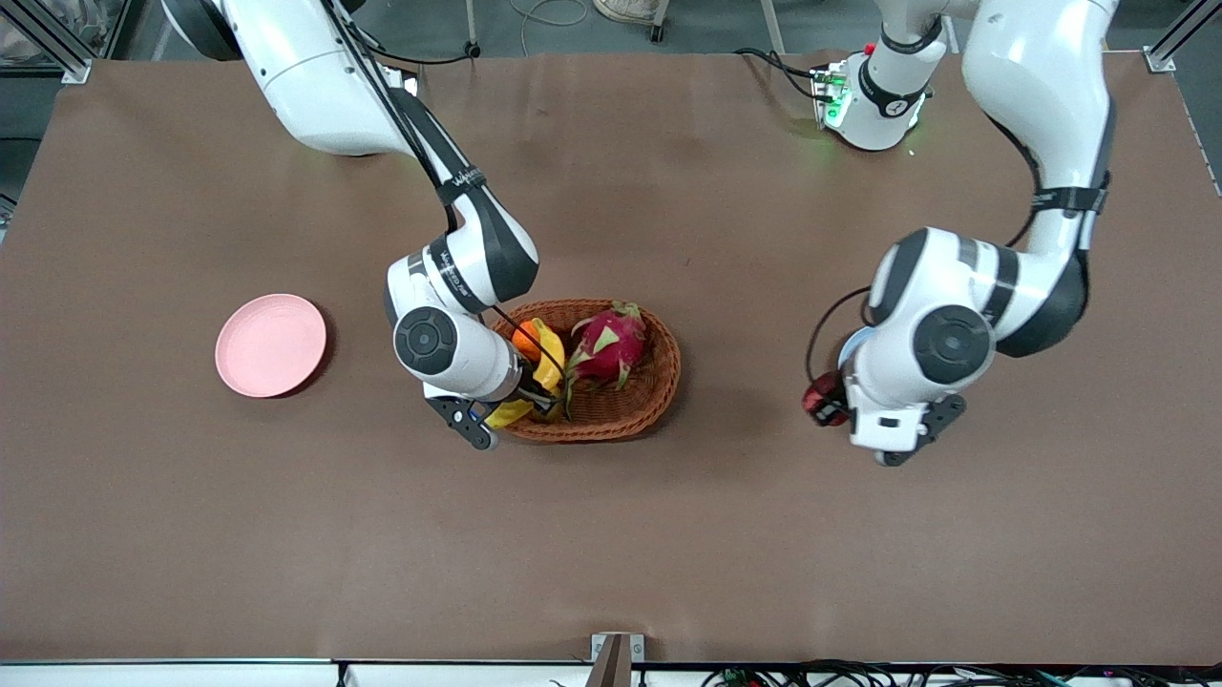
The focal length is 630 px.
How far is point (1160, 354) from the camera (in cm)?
111.6
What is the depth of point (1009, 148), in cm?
128.0
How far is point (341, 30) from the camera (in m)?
0.642
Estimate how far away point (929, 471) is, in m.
1.051
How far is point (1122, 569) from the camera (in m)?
0.987
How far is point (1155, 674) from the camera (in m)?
0.945
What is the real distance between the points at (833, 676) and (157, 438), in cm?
118.1
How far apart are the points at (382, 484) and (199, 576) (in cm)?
31.1
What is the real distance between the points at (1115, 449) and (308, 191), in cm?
154.7
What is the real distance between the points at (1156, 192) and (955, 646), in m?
0.978
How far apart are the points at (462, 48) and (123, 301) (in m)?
1.657
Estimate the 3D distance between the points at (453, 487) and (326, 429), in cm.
25.2
